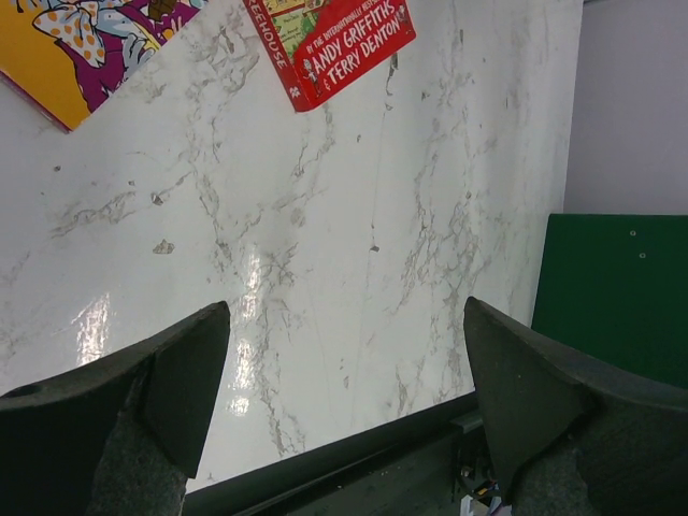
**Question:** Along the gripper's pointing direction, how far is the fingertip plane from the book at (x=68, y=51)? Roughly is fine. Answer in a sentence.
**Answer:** Only counting the approach direction, the book at (x=68, y=51) is forward of the fingertip plane by 9 centimetres.

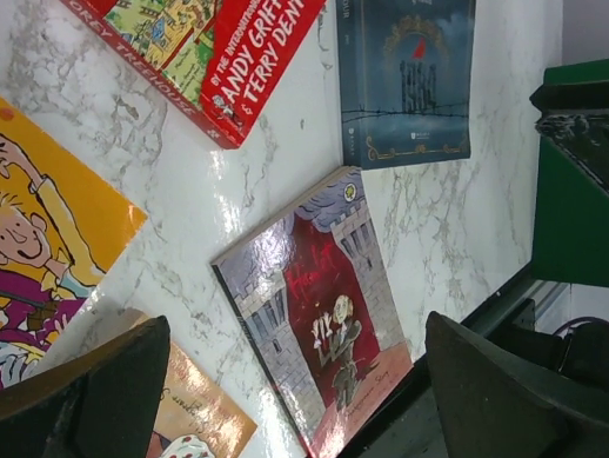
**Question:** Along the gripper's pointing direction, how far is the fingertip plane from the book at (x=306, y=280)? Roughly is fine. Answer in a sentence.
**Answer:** Only counting the approach direction, the book at (x=306, y=280) is forward of the fingertip plane by 11 centimetres.

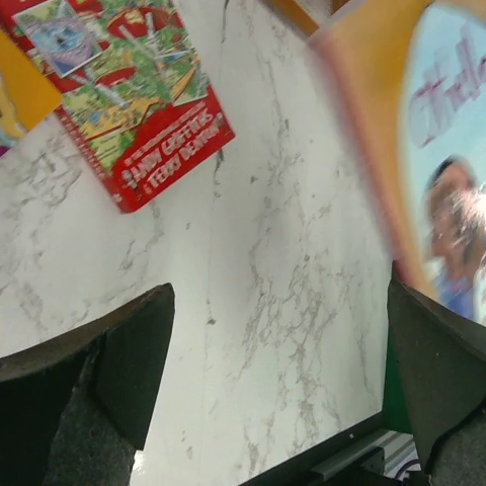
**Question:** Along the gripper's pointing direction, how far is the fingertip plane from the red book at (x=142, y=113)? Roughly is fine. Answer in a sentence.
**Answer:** Only counting the approach direction, the red book at (x=142, y=113) is forward of the fingertip plane by 18 centimetres.

